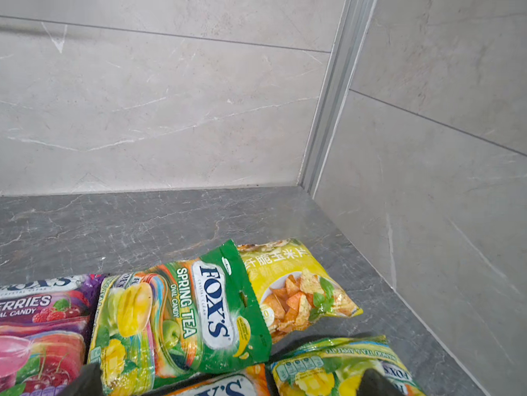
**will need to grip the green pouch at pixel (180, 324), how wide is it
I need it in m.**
The green pouch at pixel (180, 324) is roughly 0.106 metres across.

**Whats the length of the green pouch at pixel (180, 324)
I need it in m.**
Along its longest axis, the green pouch at pixel (180, 324) measures 0.155 metres.

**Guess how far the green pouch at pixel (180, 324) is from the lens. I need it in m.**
The green pouch at pixel (180, 324) is at a depth of 0.230 metres.

